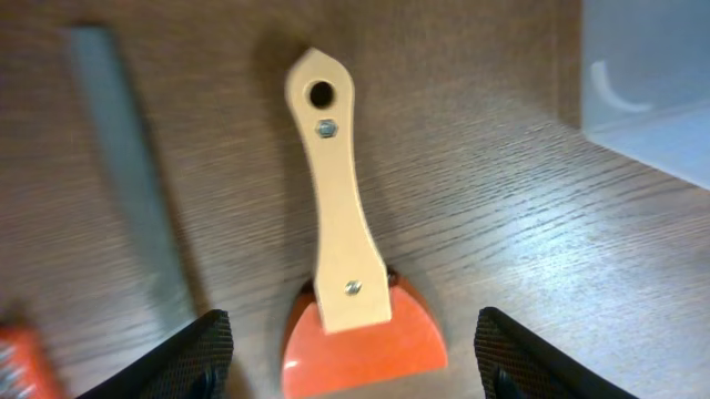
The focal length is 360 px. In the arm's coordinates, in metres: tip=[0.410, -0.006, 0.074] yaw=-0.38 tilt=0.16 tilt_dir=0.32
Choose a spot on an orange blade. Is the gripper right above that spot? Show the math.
Orange blade: at (385, 350)
Where the gripper would land: (335, 224)
Gap right in the image ≈ 0.027 m
Gap up in the image ≈ -0.080 m
Image right, in the arm's axes = (cos(yaw), sin(yaw)) = (cos(-0.38), sin(-0.38)) = (0.929, -0.371)
Image up, in the arm's axes = (-sin(yaw), cos(yaw)) = (0.371, 0.929)
Move = gap right × image right + gap up × image up = 0.027 × (0.929, -0.371) + (-0.080) × (0.371, 0.929) = (-0.005, -0.084) m
Target = tip + move = (0.410, -0.006) + (-0.005, -0.084) = (0.405, -0.090) m
Length of the move = √((-0.005)² + (-0.084)²) = 0.084 m
Lined up (within 0.02 m)? 0.084 ≥ 0.02, so no
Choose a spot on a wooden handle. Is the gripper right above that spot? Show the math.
Wooden handle: at (351, 270)
Where the gripper would land: (335, 224)
Gap right in the image ≈ 0.006 m
Gap up in the image ≈ -0.024 m
Image right, in the arm's axes = (cos(yaw), sin(yaw)) = (cos(-0.38), sin(-0.38)) = (0.929, -0.371)
Image up, in the arm's axes = (-sin(yaw), cos(yaw)) = (0.371, 0.929)
Move = gap right × image right + gap up × image up = 0.006 × (0.929, -0.371) + (-0.024) × (0.371, 0.929) = (-0.003, -0.025) m
Target = tip + move = (0.410, -0.006) + (-0.003, -0.025) = (0.407, -0.031) m
Length of the move = √((-0.003)² + (-0.025)²) = 0.025 m
Lined up (within 0.02 m)? 0.025 ≥ 0.02, so no
